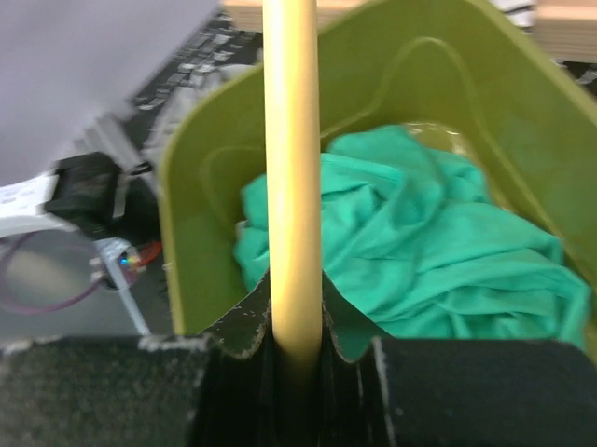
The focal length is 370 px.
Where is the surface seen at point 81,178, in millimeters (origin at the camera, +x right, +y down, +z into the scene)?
(-239, -53, 393)

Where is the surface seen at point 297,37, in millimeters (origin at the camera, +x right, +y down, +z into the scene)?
(-1, -37, 71)

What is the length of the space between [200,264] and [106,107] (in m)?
0.54

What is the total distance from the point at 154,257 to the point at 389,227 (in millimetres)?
350

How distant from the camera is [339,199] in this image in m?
0.29

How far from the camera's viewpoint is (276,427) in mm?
89

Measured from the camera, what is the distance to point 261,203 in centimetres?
35.1

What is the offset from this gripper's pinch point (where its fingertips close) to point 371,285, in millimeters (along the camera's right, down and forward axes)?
(55, 25, 129)

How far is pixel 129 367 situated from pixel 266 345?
1.90 inches

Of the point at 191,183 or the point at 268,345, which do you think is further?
the point at 191,183

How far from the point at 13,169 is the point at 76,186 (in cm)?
37.9

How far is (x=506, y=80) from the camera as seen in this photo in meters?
0.25

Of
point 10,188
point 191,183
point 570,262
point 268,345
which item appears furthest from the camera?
point 10,188

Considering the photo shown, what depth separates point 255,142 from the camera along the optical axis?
0.36 m

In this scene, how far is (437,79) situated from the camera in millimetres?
324

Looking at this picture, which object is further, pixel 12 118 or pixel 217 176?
pixel 12 118

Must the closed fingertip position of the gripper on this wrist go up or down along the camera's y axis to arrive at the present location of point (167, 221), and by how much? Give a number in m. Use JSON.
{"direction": "up", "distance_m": 0.024}

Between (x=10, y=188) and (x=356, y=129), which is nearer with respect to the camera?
(x=356, y=129)

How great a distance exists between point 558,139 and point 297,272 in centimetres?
22.6

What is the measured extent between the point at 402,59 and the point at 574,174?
0.562 ft

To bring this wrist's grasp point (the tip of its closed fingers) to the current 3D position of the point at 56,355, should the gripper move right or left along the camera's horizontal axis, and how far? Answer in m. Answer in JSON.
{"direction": "left", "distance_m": 0.021}

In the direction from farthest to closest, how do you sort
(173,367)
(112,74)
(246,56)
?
(112,74) > (246,56) > (173,367)

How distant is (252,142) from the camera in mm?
362

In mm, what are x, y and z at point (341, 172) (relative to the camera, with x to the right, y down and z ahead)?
(34, -46, 310)

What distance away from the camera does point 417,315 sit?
277 millimetres

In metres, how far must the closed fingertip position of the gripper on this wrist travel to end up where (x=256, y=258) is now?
0.18

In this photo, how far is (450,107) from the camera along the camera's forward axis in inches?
13.50
